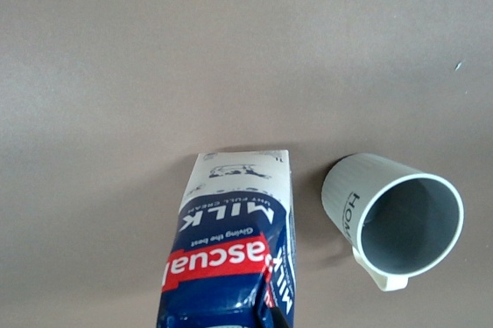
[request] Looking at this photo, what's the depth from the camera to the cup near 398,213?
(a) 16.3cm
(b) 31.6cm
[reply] b
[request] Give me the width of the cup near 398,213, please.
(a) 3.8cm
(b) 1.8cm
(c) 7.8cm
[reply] c
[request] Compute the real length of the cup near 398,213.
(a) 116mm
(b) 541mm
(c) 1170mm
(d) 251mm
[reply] a
